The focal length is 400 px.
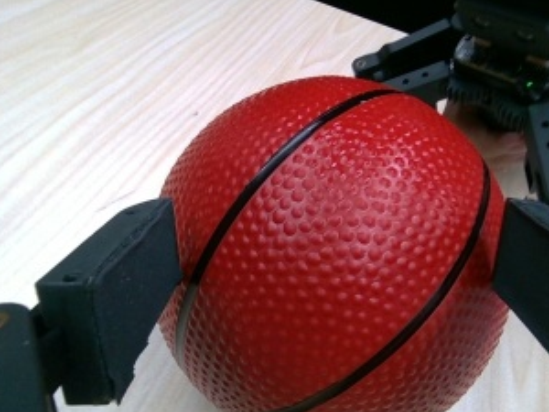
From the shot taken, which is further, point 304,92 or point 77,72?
point 77,72

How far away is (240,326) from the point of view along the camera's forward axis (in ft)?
0.30

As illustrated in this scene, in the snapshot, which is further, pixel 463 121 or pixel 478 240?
pixel 463 121

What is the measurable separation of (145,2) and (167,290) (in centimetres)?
36.9

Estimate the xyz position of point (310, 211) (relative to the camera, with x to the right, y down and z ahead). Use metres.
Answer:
(0.008, 0.001, 0.088)

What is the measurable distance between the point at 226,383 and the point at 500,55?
7.47 inches

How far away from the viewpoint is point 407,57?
216mm

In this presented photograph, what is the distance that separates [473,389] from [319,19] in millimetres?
368

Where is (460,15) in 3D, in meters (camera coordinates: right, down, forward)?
(0.088, -0.091, 0.181)

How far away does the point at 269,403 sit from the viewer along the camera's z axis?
0.09 metres

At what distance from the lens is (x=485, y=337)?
99mm

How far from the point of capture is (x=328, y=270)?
8.6 cm

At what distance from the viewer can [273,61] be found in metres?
0.35

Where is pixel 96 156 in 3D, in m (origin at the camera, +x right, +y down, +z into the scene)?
(-0.108, -0.030, 0.249)

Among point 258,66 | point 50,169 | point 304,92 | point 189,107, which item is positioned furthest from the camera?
point 258,66

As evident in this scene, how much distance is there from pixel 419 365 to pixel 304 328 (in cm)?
2.9

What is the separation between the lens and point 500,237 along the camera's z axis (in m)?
0.09

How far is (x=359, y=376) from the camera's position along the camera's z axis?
86 millimetres

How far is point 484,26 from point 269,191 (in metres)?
0.15

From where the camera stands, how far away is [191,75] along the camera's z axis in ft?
1.03

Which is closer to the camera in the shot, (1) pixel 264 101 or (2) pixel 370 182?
(2) pixel 370 182

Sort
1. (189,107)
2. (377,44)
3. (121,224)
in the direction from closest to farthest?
(121,224), (189,107), (377,44)
